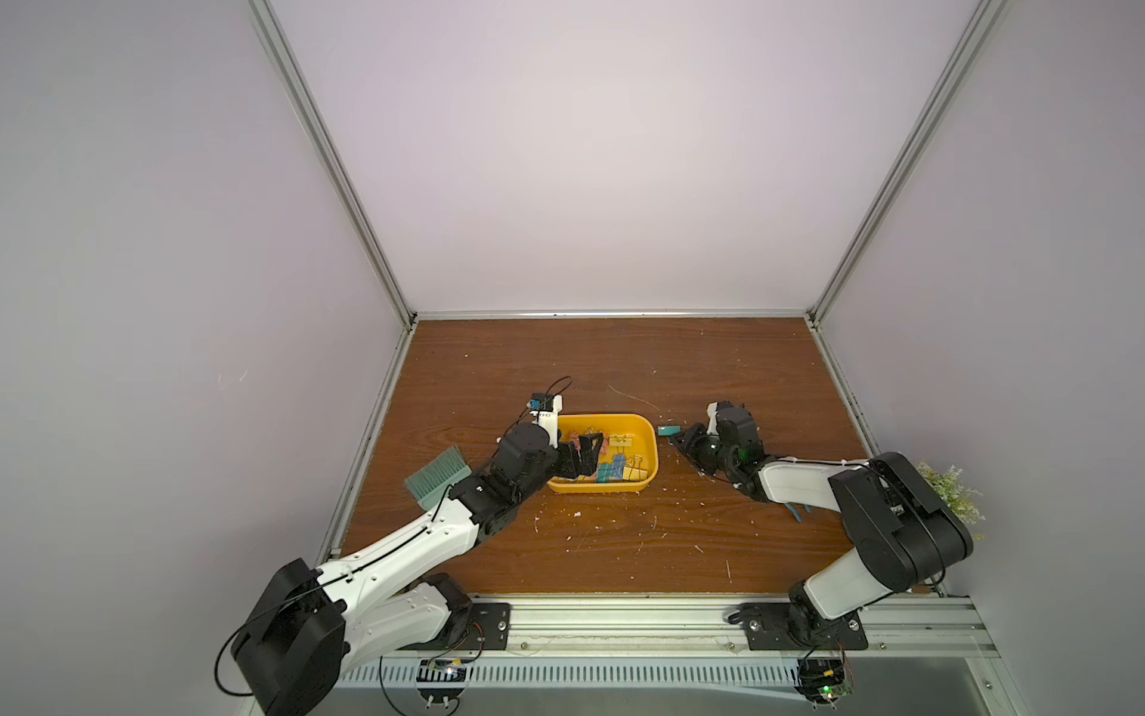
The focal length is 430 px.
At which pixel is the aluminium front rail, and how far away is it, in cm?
(966, 629), 75.1 cm
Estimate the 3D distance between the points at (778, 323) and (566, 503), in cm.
78.1
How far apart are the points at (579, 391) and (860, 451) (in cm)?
65.6
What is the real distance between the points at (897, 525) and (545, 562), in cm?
58.5
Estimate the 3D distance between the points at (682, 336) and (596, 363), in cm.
26.1
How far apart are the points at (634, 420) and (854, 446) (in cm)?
51.2
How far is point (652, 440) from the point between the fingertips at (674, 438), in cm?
6.5
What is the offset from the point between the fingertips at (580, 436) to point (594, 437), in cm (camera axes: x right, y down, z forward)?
2.6, -1.1, -6.2
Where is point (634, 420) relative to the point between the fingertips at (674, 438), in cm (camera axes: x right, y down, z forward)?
-8.9, -4.2, -0.9
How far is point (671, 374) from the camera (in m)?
1.104
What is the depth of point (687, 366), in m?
1.129
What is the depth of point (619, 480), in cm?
91.1
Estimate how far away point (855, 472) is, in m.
0.503
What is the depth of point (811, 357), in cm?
115.7
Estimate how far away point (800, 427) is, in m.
1.014
